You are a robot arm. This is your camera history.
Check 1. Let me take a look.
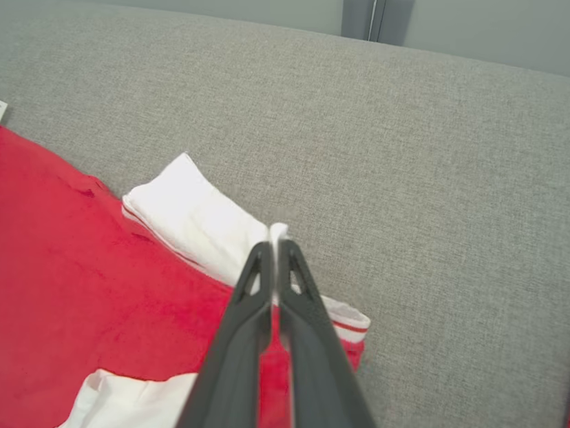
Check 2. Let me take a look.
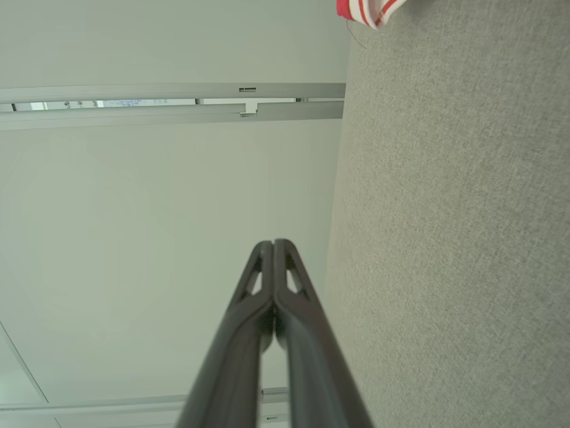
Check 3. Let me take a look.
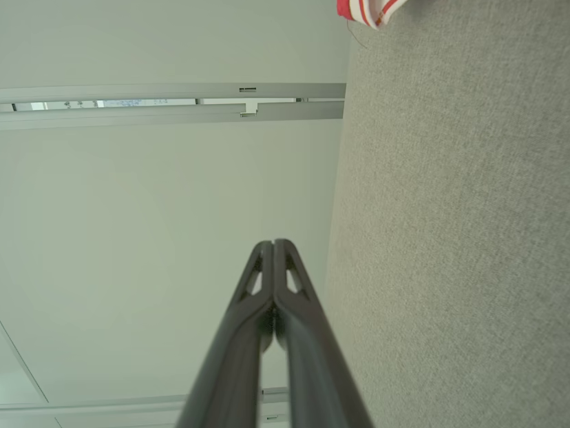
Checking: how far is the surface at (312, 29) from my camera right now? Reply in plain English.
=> Approximately 26.0 inches.
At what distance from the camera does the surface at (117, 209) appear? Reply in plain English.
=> Depth: 29.6 inches.
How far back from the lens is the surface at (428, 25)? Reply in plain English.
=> Roughly 8.9 inches from the viewpoint.
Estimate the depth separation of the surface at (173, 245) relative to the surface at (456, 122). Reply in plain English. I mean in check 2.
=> by 24.3 inches
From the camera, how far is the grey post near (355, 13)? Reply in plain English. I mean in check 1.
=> About 22.0 inches.
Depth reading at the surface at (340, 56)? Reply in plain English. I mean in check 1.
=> About 11.9 inches from the camera.
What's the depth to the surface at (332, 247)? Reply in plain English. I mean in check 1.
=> Estimated at 8.9 inches.
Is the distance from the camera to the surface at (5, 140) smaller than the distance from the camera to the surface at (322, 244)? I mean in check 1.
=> No.
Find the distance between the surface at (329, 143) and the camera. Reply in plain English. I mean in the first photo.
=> Estimated at 10.2 inches.
